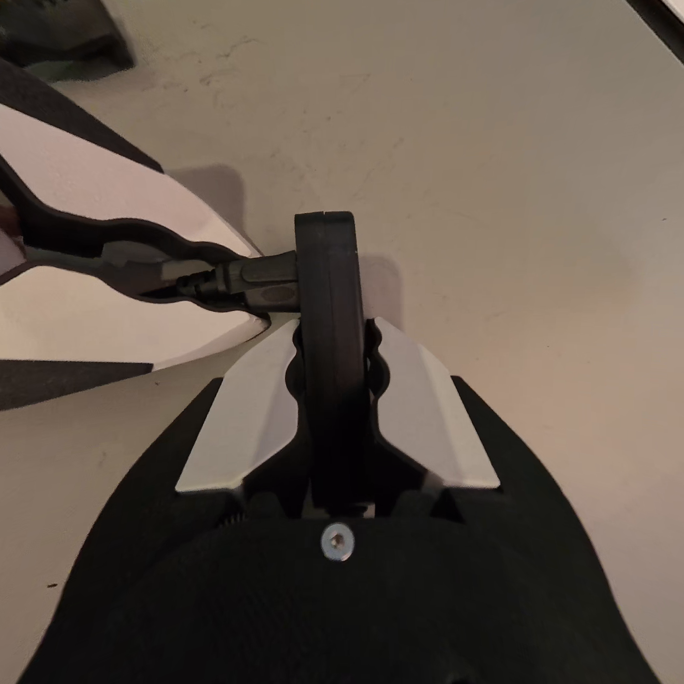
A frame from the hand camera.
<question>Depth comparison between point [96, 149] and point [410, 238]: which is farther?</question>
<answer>point [410, 238]</answer>
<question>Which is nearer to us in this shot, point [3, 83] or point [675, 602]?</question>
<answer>point [3, 83]</answer>
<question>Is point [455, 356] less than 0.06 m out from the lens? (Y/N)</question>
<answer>N</answer>
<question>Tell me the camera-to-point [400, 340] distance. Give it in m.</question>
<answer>0.114</answer>
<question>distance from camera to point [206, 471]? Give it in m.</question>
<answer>0.066</answer>
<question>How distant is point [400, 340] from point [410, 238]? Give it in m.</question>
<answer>0.068</answer>
